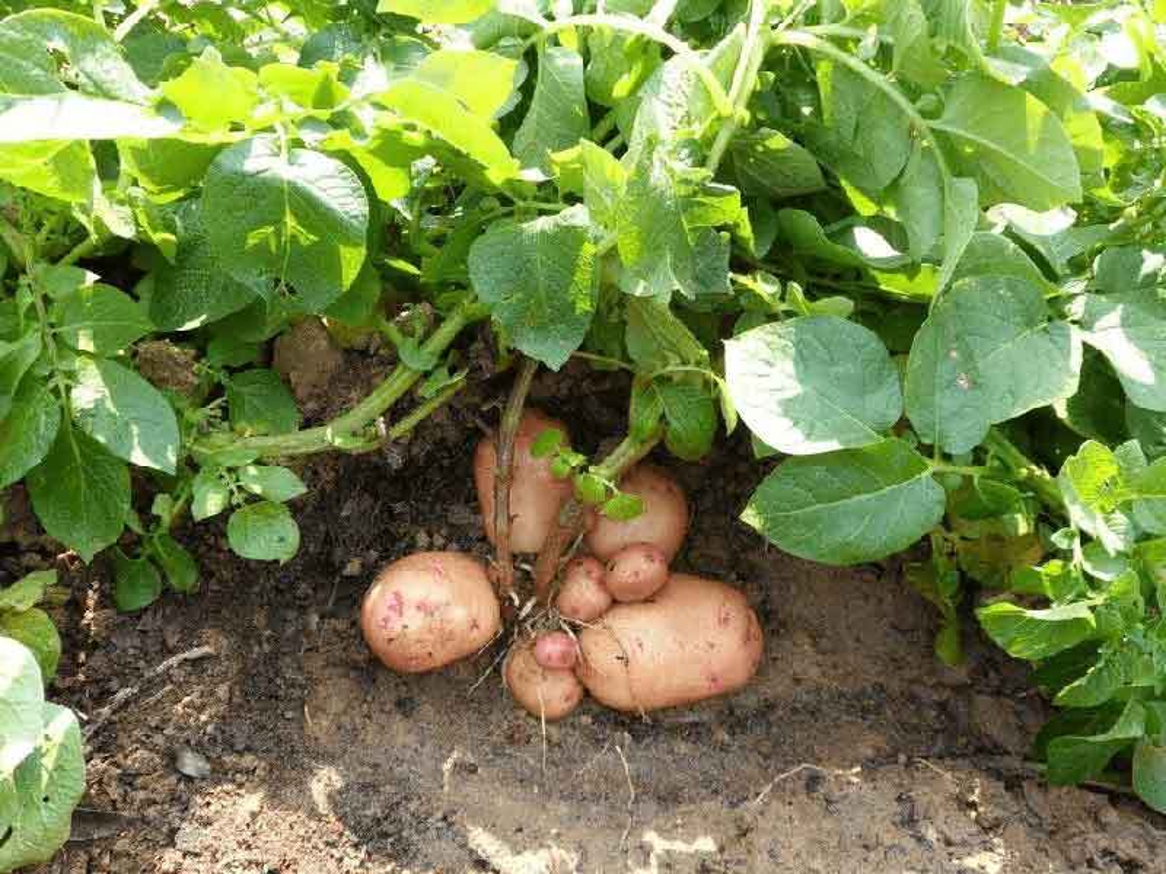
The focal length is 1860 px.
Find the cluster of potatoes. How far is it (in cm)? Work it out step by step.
Position in the image: (592, 600)
Opposite edges: (379, 574), (758, 627)
Size in pixels = √((758 − 379)² + (627 − 574)²) = 383 px
Actual size ≈ 18.7 cm
Depth = focal length × actual size / size in pixels = 1860 × 18.7 / 383 = 90.8 cm
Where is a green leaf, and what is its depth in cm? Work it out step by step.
Position in the image: (848, 503)
Opposite edges: (741, 516), (943, 493)
Size in pixels = √((943 − 741)² + (516 − 493)²) = 203 px
Actual size ≈ 8.9 cm
Depth = focal length × actual size / size in pixels = 1860 × 8.9 / 203 = 81.5 cm
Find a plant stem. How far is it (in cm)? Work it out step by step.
Position in the image: (360, 411)
Opposite edges: (206, 449), (483, 315)
Size in pixels = √((483 − 206)² + (449 − 315)²) = 308 px
Actual size ≈ 14.5 cm
Depth = focal length × actual size / size in pixels = 1860 × 14.5 / 308 = 87.6 cm
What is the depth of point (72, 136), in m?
0.74
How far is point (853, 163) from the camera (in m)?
0.86
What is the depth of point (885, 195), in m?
0.86
